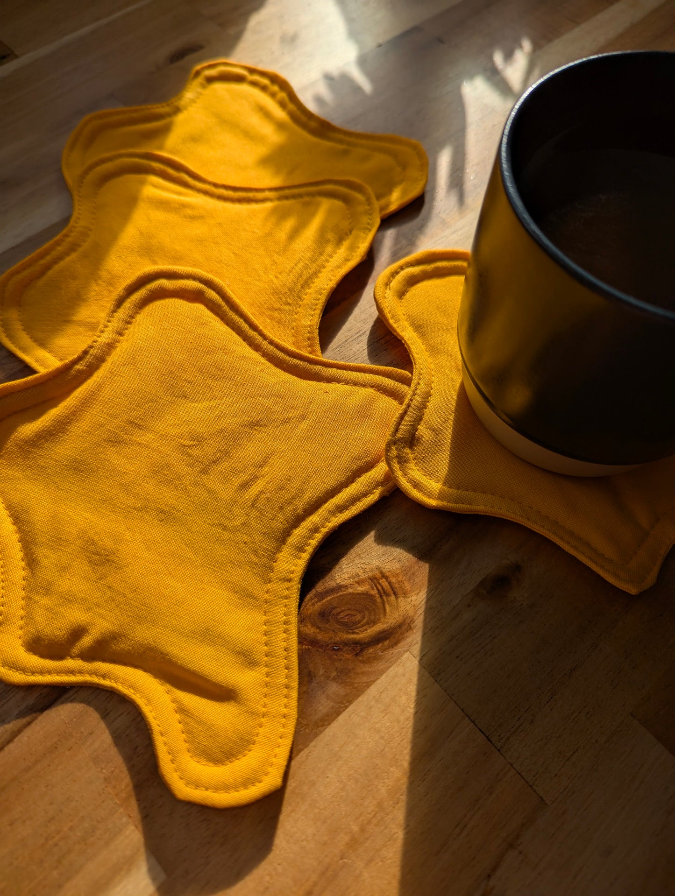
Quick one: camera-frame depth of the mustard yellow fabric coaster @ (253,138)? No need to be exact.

0.33 metres

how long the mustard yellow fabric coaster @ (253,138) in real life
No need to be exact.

0.12 metres

